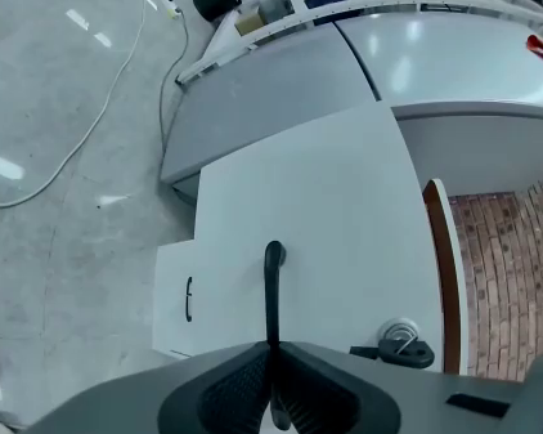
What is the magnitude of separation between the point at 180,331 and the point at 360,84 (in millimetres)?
766

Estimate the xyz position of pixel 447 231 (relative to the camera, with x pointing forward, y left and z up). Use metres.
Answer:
(0.233, -0.264, -0.013)

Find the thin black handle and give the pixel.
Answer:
[274, 283]

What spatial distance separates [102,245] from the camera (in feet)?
1.416

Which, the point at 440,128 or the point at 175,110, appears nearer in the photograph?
the point at 440,128

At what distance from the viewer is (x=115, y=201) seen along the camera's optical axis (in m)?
0.494

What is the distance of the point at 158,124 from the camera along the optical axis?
0.682 m

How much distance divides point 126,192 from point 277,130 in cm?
48.2

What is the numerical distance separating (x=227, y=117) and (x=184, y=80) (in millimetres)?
481

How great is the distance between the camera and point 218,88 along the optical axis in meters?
0.648

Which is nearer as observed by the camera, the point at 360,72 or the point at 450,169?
the point at 360,72

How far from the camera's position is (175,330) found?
17.88 inches

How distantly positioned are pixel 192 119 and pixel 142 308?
2.123ft

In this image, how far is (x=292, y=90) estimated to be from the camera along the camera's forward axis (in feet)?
1.558

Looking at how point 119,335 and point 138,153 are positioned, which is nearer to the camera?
point 119,335

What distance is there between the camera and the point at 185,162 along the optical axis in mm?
567

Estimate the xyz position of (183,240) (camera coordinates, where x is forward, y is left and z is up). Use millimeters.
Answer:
(701, 335, -82)

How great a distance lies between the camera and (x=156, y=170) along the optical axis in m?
0.648
